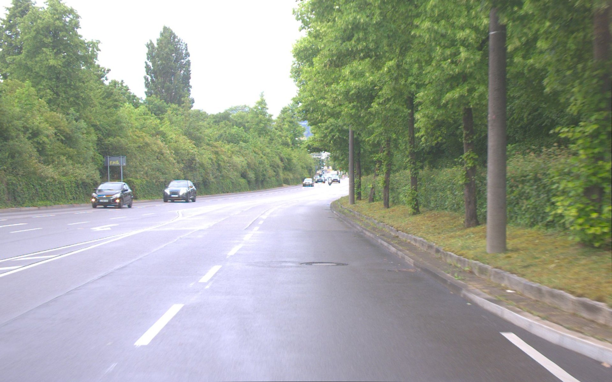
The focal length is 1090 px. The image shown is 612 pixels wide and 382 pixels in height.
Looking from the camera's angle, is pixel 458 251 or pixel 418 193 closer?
pixel 458 251

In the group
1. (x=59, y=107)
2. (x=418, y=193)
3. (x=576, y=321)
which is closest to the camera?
(x=576, y=321)

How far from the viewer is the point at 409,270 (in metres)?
18.3

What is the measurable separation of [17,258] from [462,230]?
30.3ft

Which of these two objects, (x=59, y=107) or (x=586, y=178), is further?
(x=59, y=107)

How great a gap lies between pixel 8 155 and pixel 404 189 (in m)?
20.3

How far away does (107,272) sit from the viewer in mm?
17485

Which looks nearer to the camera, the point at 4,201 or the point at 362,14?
the point at 362,14

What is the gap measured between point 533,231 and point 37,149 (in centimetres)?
4020

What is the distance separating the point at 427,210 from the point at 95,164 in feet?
123

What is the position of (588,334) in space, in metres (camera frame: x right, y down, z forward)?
(2.49, 1.28, 9.54)

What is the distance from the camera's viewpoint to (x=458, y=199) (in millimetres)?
28361

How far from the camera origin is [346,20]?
876 inches

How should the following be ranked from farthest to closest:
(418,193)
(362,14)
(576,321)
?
(418,193), (362,14), (576,321)

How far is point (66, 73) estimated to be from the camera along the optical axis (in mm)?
72205

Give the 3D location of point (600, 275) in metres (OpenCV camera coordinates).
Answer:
(3.21, 0.95, 11.84)

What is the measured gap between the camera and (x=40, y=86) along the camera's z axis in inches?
2504

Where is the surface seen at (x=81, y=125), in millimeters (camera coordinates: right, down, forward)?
(-13449, -3684, 66013)

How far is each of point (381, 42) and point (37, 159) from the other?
37.6m

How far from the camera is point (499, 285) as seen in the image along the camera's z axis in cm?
1392

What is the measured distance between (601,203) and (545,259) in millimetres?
1074

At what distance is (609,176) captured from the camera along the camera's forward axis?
13.4 meters

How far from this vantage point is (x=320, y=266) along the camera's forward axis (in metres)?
19.1
